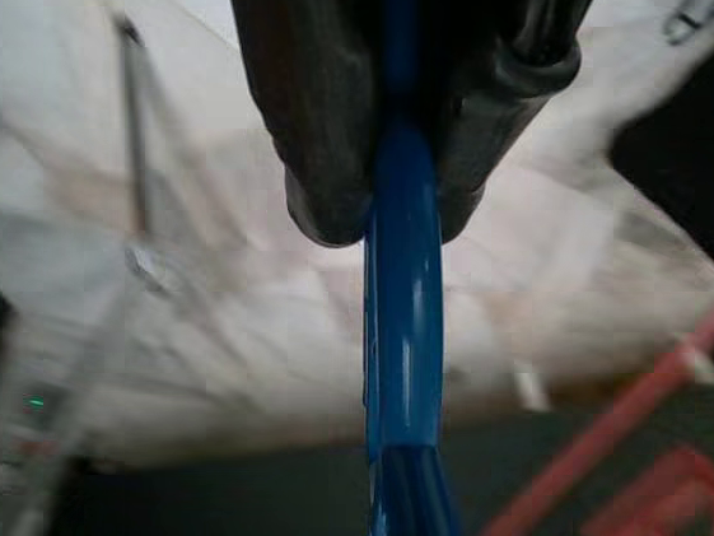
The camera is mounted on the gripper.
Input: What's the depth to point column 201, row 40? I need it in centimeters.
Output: Roughly 80.0 cm
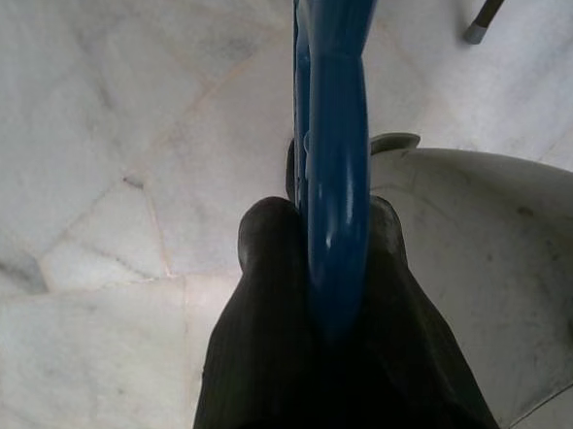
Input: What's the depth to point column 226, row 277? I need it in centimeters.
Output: Roughly 61.3 cm
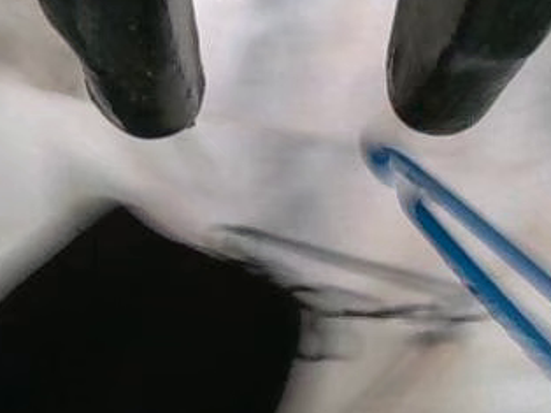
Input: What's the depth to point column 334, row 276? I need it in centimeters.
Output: Roughly 87.1 cm
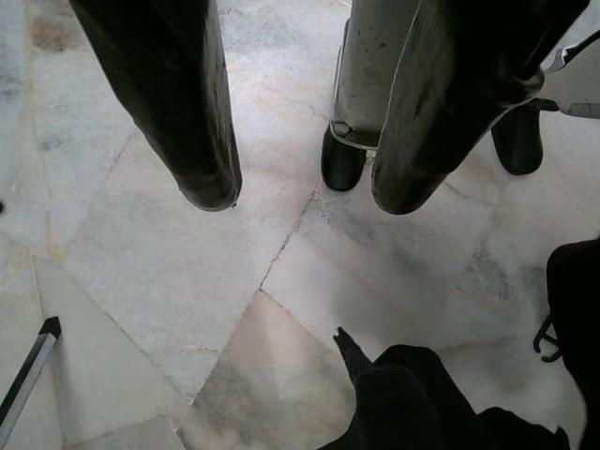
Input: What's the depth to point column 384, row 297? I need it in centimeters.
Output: Roughly 62.4 cm
